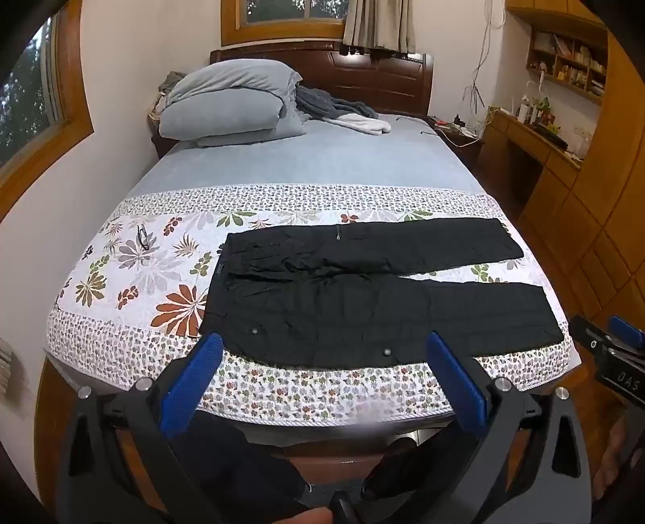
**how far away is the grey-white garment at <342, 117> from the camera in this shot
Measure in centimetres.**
Approx. 134.3 centimetres.

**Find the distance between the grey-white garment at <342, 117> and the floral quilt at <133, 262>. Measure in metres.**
Approx. 1.364 metres.

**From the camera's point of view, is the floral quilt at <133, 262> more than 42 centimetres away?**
Yes.

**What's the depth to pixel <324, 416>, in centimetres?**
Approx. 39.6 centimetres.

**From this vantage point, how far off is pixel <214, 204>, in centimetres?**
Approx. 81.0 centimetres.

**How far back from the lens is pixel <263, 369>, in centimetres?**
Approx. 44.5 centimetres.

